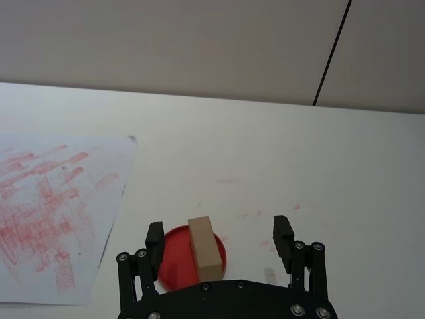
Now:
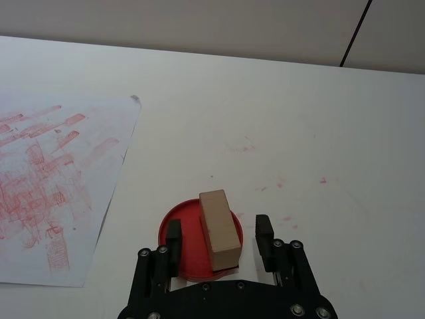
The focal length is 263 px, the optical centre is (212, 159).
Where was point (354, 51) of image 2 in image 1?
[323, 93]
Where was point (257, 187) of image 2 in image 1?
[239, 213]
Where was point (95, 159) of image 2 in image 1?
[98, 192]
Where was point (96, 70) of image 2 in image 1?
[98, 112]
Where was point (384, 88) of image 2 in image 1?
[350, 124]
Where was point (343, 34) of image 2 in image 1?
[312, 79]
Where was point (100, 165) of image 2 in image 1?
[102, 198]
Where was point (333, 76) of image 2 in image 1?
[306, 114]
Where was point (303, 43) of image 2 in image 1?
[279, 87]
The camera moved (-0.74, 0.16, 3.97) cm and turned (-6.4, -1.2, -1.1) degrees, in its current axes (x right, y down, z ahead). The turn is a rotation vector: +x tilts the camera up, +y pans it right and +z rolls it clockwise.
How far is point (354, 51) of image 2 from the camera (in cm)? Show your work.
In image 1: (323, 93)
Lens distortion: small
Corrected for the turn = (323, 93) rotated by (6.4, 1.2, 1.1) degrees = (335, 62)
Shift in x = 335 - 354 = -19 px
Pixels from centre = 335 - 212 = 123 px
Depth = (focal length · move right - pixels from centre · move ahead) / shift = (263 · (-0.74) - 123 · 3.97) / (-19) = (-194.62 - 488.31) / (-19) = -682.93 / (-19) = 35.9 cm
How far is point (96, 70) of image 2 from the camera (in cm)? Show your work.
In image 1: (98, 112)
Lens distortion: small
Corrected for the turn = (98, 112) rotated by (6.4, 1.2, 1.1) degrees = (103, 79)
Shift in y = 79 - 70 = 9 px, too small to triangulate
Depth by eye ≈ 34.4 cm
